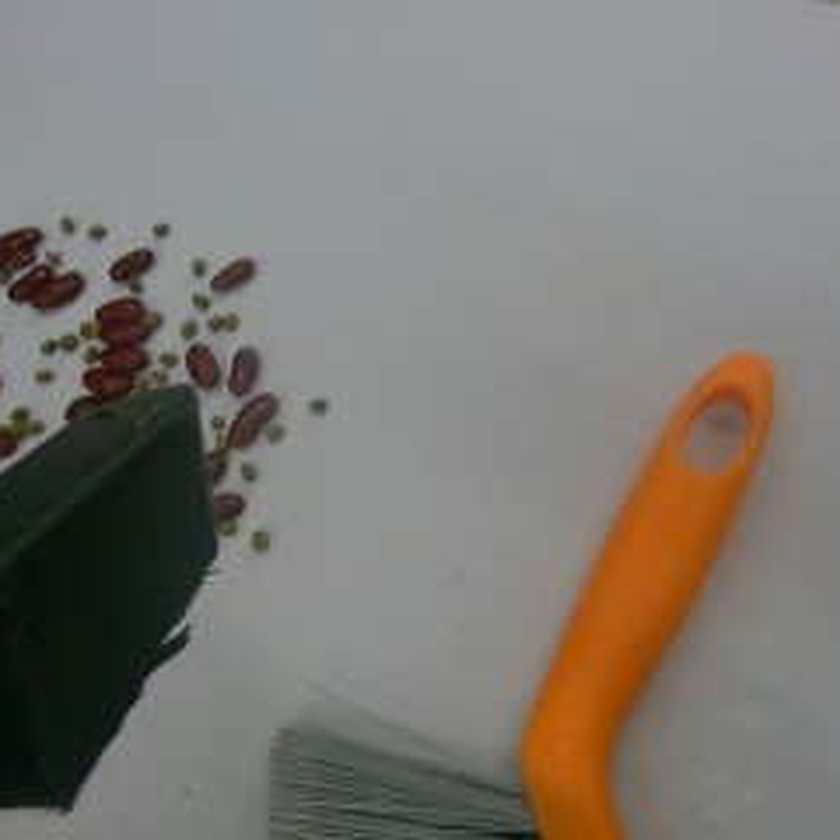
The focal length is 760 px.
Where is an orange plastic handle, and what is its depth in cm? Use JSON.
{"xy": [680, 509], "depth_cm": 17.9}
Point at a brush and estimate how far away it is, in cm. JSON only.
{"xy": [362, 792], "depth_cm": 17.6}
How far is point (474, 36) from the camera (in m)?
0.274
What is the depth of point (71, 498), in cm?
6.6
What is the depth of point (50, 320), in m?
0.243
